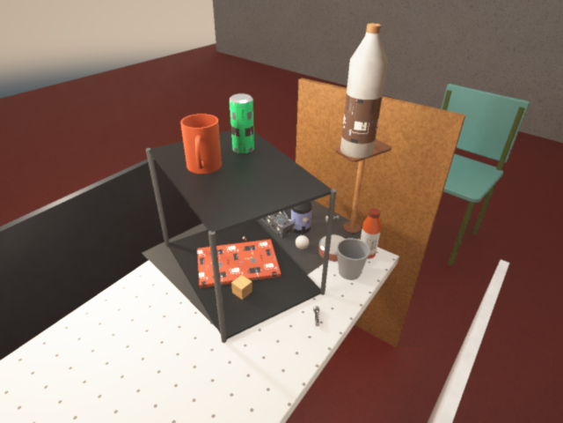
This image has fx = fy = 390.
**Question:** Depth estimate for the can at (242, 123), please. (Unit: inches) Number only.
**Answer:** 35.9

**Question:** From where this photo was taken, how far away is the cup at (352, 251)? (Unit: inches) Number only.
**Answer:** 42.4

**Question:** I want to know how far the cup at (352, 251) is from the mug at (201, 143). (Unit: inches) Number only.
**Answer:** 19.8

